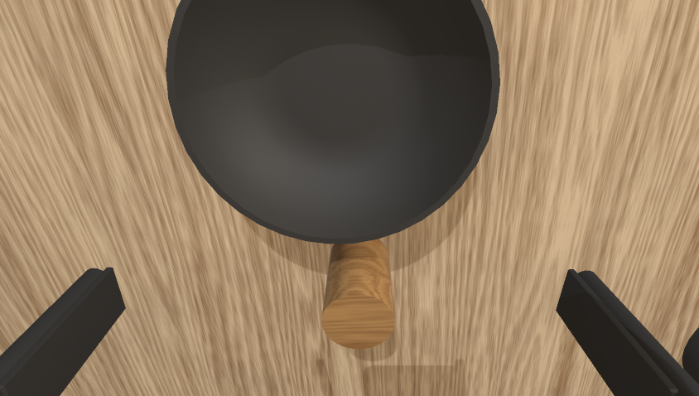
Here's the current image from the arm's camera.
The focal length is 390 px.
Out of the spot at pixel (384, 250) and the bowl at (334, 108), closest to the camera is the bowl at (334, 108).
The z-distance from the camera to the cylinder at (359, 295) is 7 in.
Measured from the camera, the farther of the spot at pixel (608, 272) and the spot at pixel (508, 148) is the spot at pixel (608, 272).
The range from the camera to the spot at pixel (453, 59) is 6 in.
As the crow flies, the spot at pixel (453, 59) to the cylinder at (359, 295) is 4 in.
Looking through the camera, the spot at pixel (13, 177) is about 8 in away.
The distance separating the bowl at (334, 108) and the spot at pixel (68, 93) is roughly 5 in.
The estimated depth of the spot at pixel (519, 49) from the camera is 7 in.
